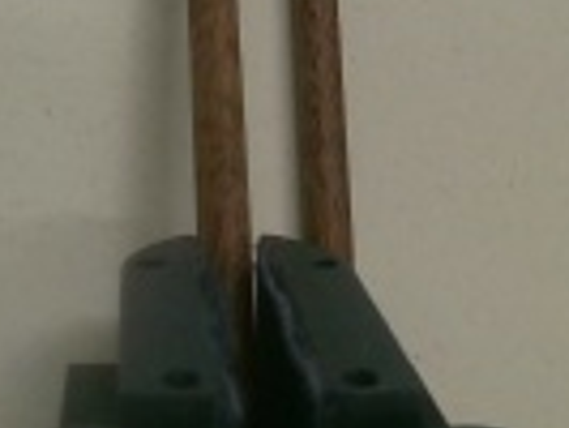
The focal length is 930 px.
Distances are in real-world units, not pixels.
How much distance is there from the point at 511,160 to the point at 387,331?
3.60 inches

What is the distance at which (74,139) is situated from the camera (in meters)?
0.124

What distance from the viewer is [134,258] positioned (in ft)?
0.379

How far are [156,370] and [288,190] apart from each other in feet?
0.217

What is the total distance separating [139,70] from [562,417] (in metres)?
0.084

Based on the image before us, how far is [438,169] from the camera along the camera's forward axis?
0.160 meters

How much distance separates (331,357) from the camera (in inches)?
3.17

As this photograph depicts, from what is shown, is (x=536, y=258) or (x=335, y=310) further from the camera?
(x=536, y=258)

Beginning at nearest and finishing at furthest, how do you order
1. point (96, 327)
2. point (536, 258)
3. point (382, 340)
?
point (382, 340), point (96, 327), point (536, 258)

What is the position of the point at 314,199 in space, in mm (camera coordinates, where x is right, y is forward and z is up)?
(4, 137, 2)

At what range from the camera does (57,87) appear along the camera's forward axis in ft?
0.412

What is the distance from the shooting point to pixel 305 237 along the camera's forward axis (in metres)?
0.131

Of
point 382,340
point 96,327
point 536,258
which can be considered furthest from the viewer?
point 536,258

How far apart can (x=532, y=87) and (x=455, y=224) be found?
0.041m

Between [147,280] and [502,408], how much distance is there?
6.9 centimetres

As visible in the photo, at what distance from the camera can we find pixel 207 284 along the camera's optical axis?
94 millimetres

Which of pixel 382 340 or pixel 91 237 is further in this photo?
pixel 91 237

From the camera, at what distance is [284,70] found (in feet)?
0.493

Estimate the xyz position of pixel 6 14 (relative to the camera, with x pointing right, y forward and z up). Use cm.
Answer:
(-3.9, 12.6, 2.8)

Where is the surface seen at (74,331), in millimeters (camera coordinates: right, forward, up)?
(-26, 112, -15)

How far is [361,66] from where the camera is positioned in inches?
6.29

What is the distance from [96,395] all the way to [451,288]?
3.12 inches
